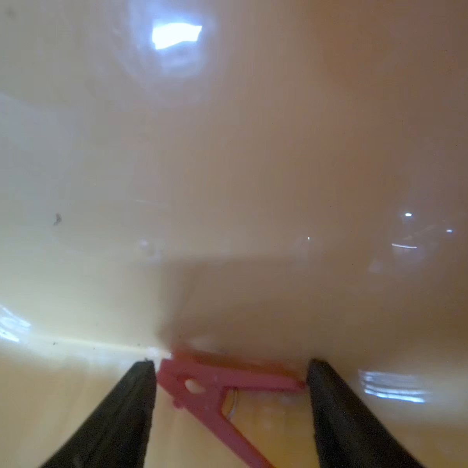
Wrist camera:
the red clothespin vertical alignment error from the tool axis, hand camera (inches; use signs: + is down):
0.2
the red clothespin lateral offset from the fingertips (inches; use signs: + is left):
0.2
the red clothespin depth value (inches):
4.0
